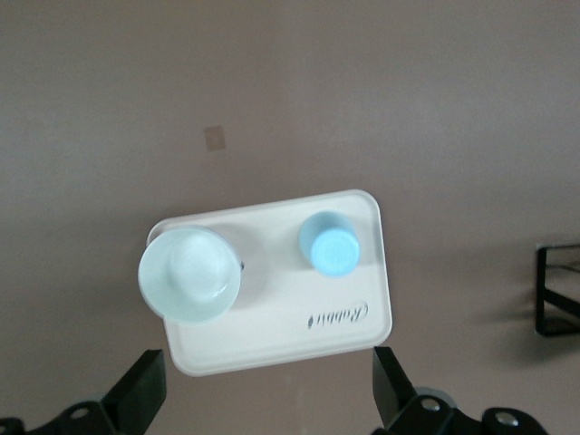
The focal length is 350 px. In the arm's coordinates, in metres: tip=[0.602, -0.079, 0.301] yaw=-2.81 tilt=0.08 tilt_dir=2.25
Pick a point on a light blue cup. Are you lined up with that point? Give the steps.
Light blue cup: at (327, 236)
Spot straight below the gripper: (278, 230)
Offset right in the image ≈ 0.053 m
Offset up in the image ≈ 0.009 m
Image right, in the arm's axes = (cos(yaw), sin(yaw)) = (cos(-2.81), sin(-2.81)) = (-0.946, -0.326)
Image up, in the arm's axes = (-sin(yaw), cos(yaw)) = (0.326, -0.946)
Move = offset right × image right + offset up × image up = 0.053 × (-0.946, -0.326) + 0.009 × (0.326, -0.946) = (-0.047, -0.026) m
Target = tip + move = (0.602, -0.079) + (-0.047, -0.026) = (0.555, -0.105) m
Length of the move = √((-0.047)² + (-0.026)²) = 0.054 m
Lined up (within 0.02 m)? 0.054 ≥ 0.02, so no
